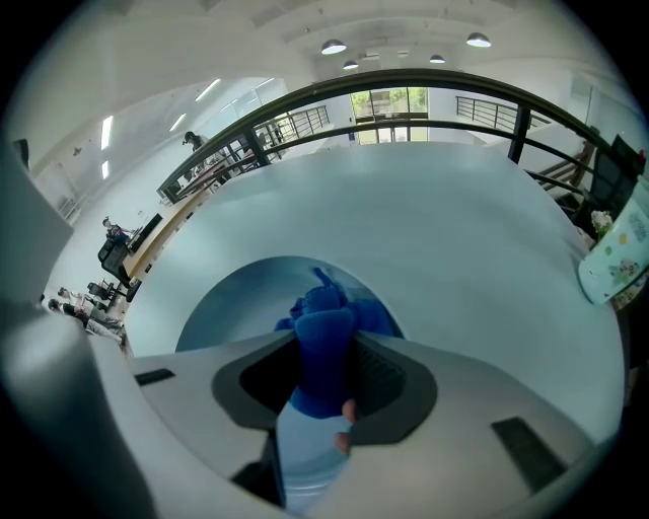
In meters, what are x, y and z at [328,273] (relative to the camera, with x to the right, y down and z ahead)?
(0.002, 0.020, 0.144)

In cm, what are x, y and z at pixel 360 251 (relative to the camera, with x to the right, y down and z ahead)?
(4.3, -0.1, 18.3)

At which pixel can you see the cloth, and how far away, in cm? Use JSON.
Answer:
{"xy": [322, 340], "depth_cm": 8.6}

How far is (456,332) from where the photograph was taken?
0.10 m

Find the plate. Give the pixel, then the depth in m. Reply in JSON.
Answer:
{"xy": [228, 303], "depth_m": 0.166}

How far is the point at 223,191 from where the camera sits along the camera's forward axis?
1.862 feet

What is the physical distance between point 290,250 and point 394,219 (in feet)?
0.51

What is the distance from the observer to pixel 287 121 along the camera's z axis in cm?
346.3

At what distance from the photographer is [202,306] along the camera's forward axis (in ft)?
0.50

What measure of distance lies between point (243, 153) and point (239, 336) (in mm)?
3798

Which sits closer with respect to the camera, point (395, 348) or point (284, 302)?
point (395, 348)

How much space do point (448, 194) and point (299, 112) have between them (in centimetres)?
537.6

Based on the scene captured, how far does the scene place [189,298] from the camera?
212mm

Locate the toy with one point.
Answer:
[617, 258]

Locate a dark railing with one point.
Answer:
(407,86)

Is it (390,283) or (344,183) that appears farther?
(344,183)

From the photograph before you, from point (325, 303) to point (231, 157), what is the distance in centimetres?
294.4

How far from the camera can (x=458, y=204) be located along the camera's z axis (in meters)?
0.19

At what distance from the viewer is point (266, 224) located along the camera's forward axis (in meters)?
0.28

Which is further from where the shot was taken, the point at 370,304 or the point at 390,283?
the point at 390,283

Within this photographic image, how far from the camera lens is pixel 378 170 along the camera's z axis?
0.999 feet
